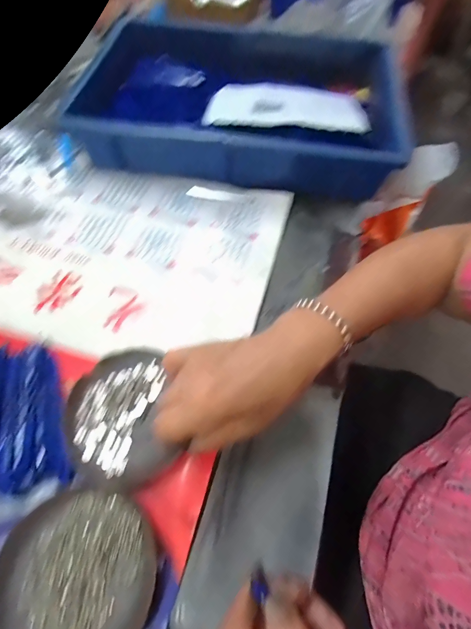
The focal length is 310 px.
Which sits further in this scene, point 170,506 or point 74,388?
point 74,388

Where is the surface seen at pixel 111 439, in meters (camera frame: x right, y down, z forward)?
(-0.108, 0.109, 0.273)

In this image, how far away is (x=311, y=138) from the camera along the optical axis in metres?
0.398

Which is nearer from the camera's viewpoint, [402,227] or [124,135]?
[124,135]

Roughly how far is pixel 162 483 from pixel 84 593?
8.6cm

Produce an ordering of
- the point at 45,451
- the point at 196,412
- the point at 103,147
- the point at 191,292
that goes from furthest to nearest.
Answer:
the point at 103,147
the point at 191,292
the point at 45,451
the point at 196,412

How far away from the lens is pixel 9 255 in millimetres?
377

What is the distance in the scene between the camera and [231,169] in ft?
1.332

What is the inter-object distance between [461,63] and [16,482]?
2961mm

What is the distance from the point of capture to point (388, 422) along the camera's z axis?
459 mm

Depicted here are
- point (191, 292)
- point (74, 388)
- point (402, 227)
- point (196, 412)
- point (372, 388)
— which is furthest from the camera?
point (402, 227)

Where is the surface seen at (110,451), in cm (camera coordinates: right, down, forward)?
(-10.7, 11.8, 26.9)

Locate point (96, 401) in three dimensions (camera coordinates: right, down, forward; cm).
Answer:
(-12.9, 8.0, 29.0)

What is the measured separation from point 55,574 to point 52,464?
0.253ft

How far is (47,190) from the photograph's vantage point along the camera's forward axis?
413 millimetres

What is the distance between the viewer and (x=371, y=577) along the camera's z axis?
0.295m

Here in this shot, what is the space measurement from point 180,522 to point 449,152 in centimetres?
81.1

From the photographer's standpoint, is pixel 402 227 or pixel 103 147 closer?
pixel 103 147

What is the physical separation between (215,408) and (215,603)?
0.478 ft

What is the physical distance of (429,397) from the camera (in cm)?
42.9

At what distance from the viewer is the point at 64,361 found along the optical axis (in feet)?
1.032

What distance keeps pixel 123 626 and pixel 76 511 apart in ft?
0.275

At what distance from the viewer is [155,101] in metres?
0.477
